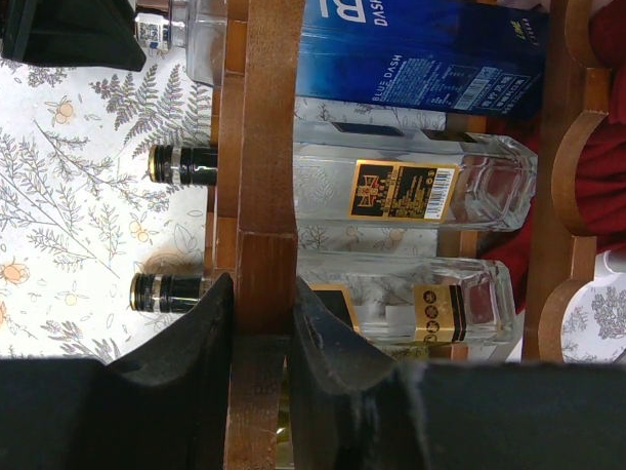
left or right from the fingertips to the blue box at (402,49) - Right.
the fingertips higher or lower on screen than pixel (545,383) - Higher.
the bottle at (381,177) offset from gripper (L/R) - 3.2 inches to the right.
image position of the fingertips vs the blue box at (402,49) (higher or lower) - Lower.
